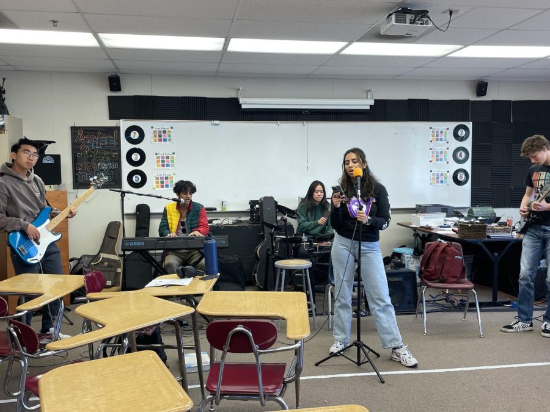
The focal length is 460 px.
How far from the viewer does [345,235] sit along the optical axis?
10.8ft

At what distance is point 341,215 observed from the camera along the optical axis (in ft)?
10.7

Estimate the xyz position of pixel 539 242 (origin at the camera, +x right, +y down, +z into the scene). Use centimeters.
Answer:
(225, 31, 389)

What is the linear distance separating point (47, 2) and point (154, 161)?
8.51 feet

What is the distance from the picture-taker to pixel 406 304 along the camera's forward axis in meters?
4.57

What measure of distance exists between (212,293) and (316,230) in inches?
103

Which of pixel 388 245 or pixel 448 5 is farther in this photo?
pixel 388 245

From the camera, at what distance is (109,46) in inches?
182

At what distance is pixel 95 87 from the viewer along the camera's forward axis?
18.9ft

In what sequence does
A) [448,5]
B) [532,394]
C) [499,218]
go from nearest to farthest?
[532,394]
[448,5]
[499,218]

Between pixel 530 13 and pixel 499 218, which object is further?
pixel 499 218

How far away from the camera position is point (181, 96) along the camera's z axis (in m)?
5.97

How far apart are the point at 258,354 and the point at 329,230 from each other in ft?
10.5

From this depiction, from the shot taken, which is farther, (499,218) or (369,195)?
(499,218)

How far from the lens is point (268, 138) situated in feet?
20.2

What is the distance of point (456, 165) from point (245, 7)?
4215 millimetres

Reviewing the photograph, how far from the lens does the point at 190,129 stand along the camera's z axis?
5.99 meters

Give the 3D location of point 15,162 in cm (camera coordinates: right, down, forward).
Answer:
(-208, -35, 366)

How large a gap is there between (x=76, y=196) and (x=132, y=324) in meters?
4.38

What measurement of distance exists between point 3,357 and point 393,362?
250cm

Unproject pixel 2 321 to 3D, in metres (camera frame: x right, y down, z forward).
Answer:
(-2.61, 1.11, 4.38)

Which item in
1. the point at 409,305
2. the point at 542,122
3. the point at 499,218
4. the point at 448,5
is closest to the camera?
the point at 448,5

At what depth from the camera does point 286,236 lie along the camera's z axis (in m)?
4.53
